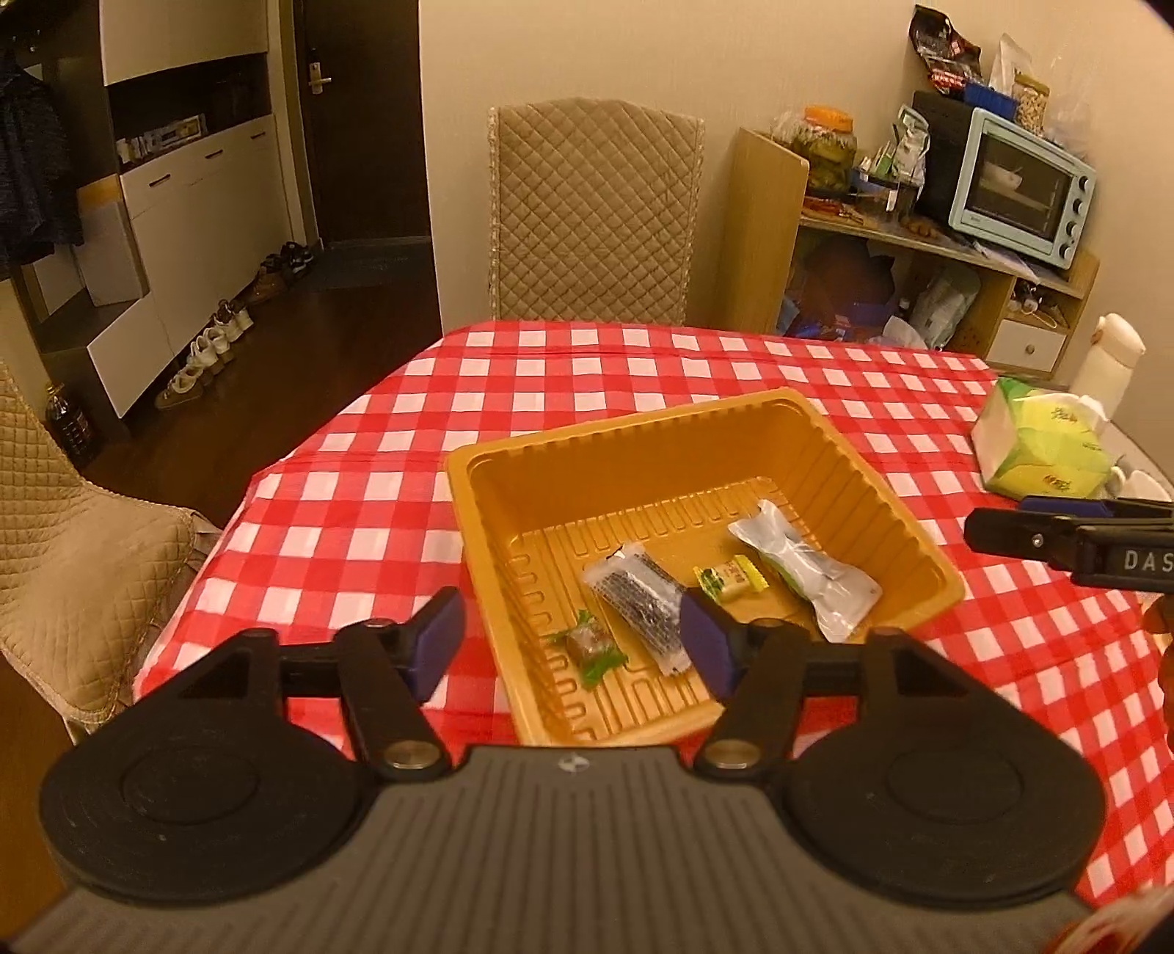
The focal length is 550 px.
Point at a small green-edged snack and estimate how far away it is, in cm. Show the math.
Pixel: (588, 643)
Edges: (571, 660), (609, 632)
Size in pixels = sqrt((609 - 571)**2 + (660 - 632)**2) = 47 px
Actual size ~ 2.7 cm
Distance from the camera = focal length * actual size / size in pixels = 550 * 2.7 / 47 = 31.6 cm
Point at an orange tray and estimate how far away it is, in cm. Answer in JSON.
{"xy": [544, 505], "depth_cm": 37.1}
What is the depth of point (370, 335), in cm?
205.1
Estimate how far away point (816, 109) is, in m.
0.91
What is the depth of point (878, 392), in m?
0.53
